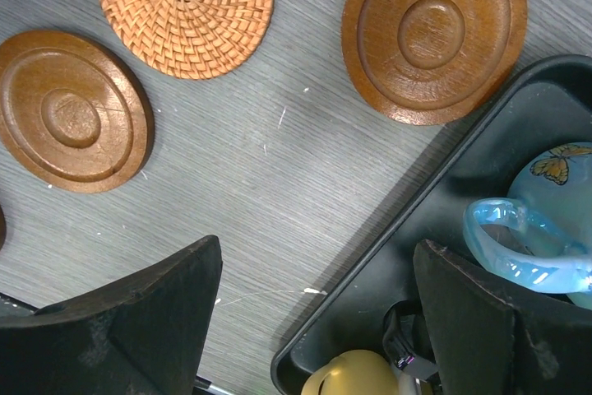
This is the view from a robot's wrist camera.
Q1. is the woven coaster at (193, 37) on the gripper's right side
(yes/no)
A1. No

Q2. Euclidean distance, fingertips → the blue mug at (588, 206)? Tell me briefly.
A2. 144 millimetres away.

Q3. Looking at the image, does the ringed coaster at (70, 114) sit to the right of the end effector? (yes/no)
A3. No

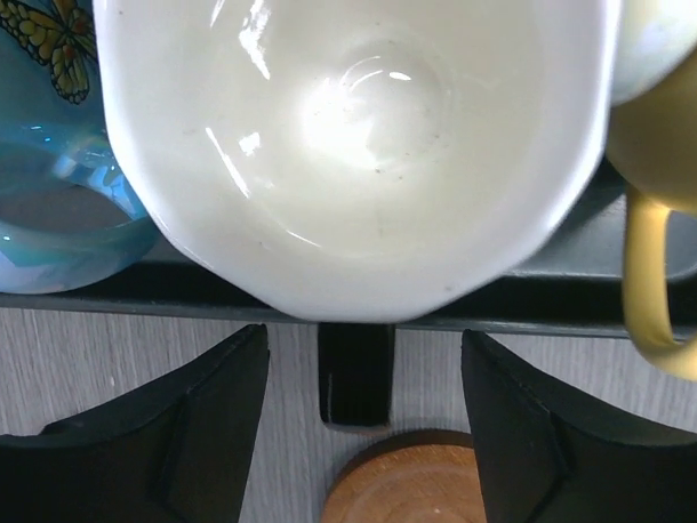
Q4. is the tray at (554, 297) on the gripper's right side
(yes/no)
A4. Yes

